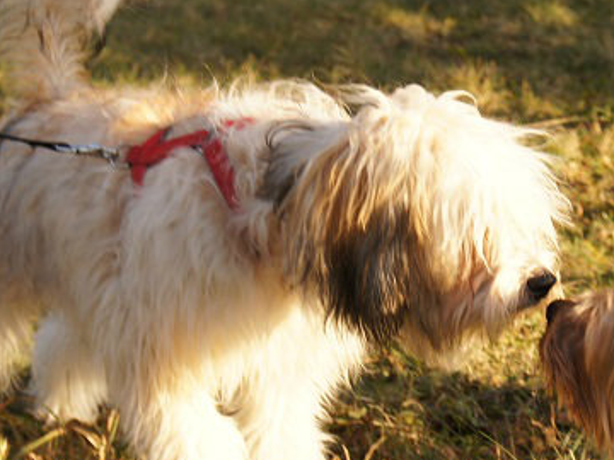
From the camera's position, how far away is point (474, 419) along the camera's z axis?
3.46m

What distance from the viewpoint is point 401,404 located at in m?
3.63

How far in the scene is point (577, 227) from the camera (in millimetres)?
4409

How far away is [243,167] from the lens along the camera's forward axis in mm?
2971

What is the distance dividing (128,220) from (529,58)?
4022mm

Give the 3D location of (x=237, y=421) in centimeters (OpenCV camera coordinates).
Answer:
(-20, 56, 344)

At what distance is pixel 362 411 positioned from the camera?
12.0 ft

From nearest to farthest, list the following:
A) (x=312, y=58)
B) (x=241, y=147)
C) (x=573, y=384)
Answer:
(x=573, y=384), (x=241, y=147), (x=312, y=58)

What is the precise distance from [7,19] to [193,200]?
1.17 metres

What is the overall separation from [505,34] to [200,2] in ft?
7.61

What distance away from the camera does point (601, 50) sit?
6.37 meters

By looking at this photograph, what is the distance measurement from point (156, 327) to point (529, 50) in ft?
14.0

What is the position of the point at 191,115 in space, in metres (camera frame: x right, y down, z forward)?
(-0.32, -0.32, 3.32)

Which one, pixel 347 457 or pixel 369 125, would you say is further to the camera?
pixel 347 457

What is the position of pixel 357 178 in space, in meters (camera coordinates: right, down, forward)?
(0.11, -0.12, 2.64)

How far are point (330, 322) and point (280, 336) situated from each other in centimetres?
15

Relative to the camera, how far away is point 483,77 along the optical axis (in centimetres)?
615

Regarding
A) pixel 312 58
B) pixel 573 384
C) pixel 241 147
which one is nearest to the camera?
pixel 573 384

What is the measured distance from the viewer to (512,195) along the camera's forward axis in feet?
8.75

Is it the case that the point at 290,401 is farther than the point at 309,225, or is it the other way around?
the point at 290,401

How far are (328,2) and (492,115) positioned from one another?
8.00ft

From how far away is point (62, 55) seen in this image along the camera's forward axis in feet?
12.1

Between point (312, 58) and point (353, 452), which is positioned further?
point (312, 58)
